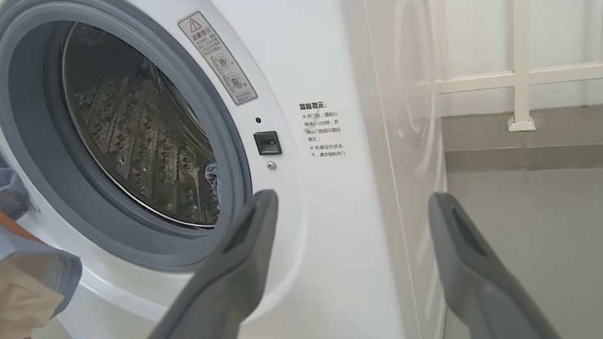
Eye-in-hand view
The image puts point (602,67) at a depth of 84.1 cm.
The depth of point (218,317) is 7.2 cm.
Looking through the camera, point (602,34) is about 82.4 cm away.
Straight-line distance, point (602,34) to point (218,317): 111.9 cm.
